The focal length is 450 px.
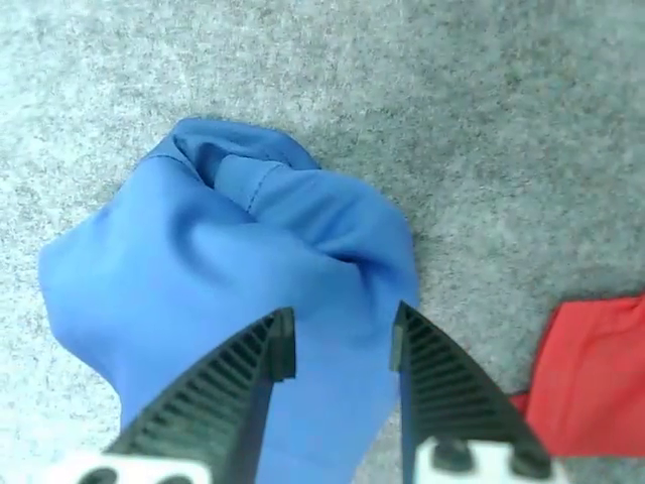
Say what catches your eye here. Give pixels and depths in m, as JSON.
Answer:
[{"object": "red shirt", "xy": [590, 358], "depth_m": 0.207}, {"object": "blue shirt", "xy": [232, 272], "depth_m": 0.137}]

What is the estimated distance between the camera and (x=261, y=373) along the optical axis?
104 mm

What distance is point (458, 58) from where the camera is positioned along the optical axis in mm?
183

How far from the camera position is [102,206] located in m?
0.202

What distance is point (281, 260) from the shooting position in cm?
13.5

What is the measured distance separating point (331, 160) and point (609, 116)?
0.115 m

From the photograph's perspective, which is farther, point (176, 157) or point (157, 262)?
point (176, 157)

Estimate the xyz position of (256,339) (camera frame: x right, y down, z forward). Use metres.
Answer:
(-0.016, 0.024, 0.111)

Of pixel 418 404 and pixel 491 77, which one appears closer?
pixel 418 404

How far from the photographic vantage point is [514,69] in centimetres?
18.3

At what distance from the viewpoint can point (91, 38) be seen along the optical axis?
18.7 cm

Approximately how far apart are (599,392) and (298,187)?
17.0cm

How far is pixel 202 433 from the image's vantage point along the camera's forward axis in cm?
8.4

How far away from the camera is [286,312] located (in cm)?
12.4

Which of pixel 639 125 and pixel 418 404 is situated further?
pixel 639 125

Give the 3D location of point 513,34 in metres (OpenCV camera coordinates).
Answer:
(0.076, -0.082, 0.180)

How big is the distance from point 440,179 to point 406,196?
0.052 feet

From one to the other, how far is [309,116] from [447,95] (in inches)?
2.25
